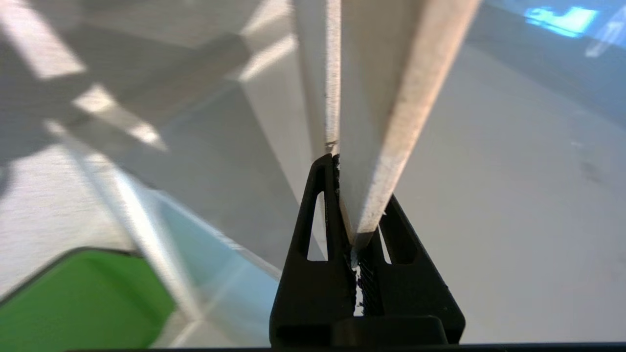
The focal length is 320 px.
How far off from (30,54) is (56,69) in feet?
0.055

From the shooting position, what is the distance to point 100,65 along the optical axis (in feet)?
0.780

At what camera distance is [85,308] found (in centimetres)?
31.1

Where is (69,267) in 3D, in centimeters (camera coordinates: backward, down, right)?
(-30.0, 8.7, -23.7)

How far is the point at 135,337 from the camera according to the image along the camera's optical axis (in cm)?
35.1

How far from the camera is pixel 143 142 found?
25.8cm

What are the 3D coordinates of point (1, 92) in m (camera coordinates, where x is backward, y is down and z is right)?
(-0.197, -0.053, -0.198)

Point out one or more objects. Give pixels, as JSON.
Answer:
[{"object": "cutting board", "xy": [371, 121]}]

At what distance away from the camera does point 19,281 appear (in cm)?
27.7

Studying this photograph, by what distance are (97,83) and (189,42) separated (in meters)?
0.089

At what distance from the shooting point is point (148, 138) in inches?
10.30

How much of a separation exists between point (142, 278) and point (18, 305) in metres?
0.099

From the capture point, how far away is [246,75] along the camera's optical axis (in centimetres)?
32.9

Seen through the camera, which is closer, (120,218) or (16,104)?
(16,104)

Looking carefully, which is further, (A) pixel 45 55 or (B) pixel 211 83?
(B) pixel 211 83

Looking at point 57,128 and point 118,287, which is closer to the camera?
point 57,128

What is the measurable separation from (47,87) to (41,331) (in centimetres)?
22.6

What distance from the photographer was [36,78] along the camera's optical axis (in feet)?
0.684
